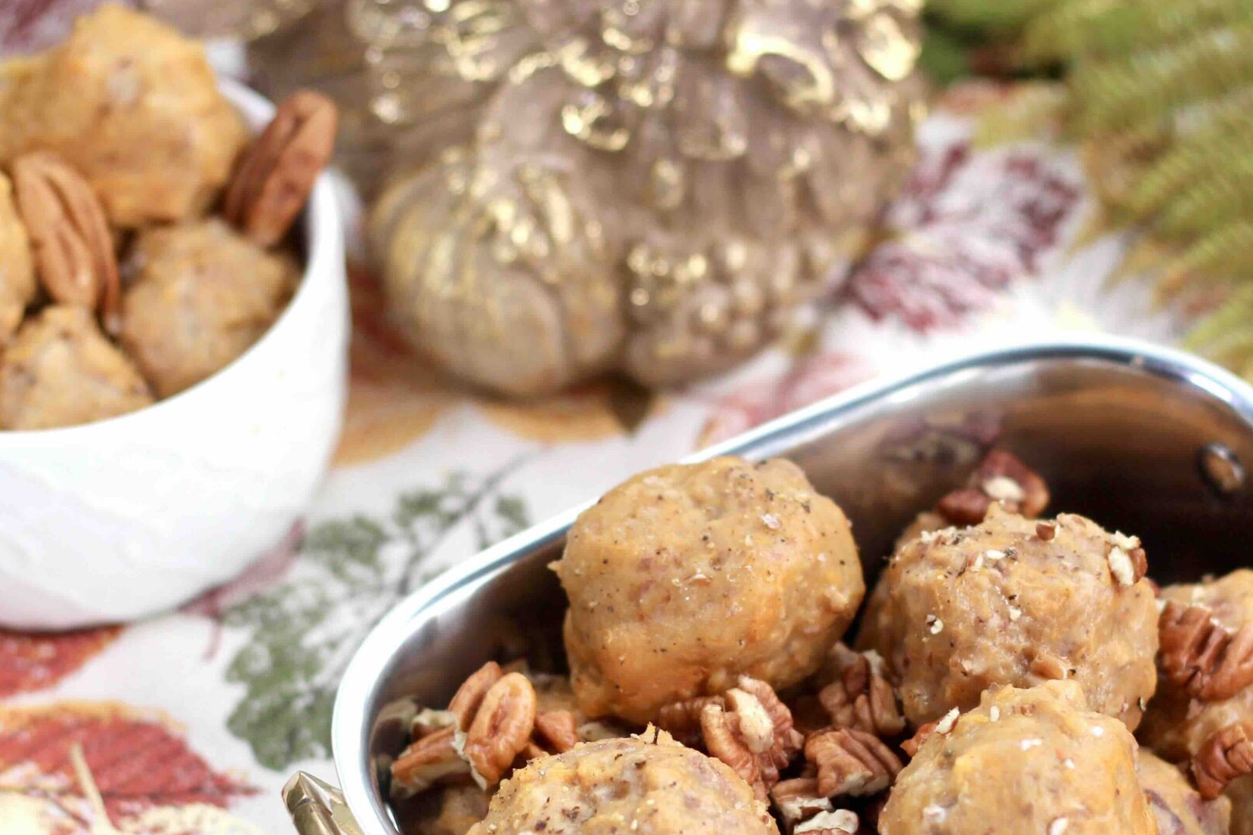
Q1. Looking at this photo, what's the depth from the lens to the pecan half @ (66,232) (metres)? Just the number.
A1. 0.423

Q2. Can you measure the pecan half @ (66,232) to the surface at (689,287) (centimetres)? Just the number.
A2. 10.2

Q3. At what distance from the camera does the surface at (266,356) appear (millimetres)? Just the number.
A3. 422

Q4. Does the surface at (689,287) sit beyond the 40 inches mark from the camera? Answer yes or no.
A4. no

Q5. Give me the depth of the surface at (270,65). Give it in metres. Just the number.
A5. 0.487

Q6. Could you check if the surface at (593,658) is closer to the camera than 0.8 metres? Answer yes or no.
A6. yes

